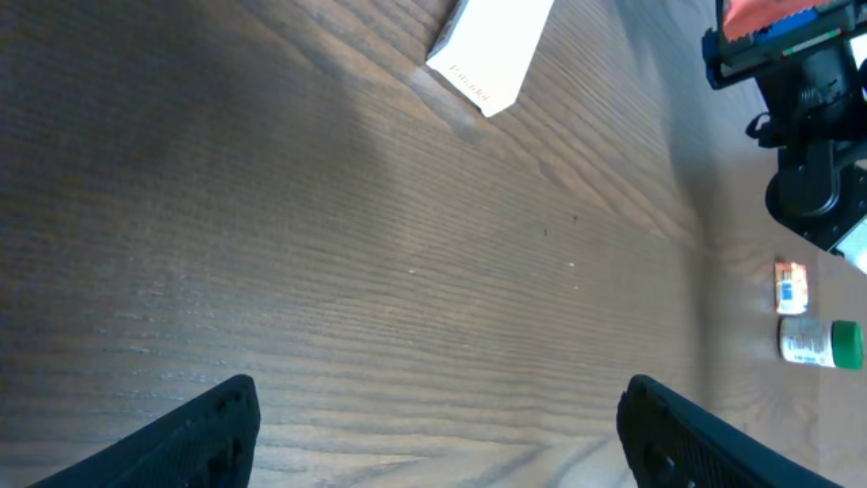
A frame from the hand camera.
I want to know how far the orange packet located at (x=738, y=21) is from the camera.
Approximately 289 millimetres
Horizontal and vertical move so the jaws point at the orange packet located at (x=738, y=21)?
200 millimetres to the right, 78 millimetres up
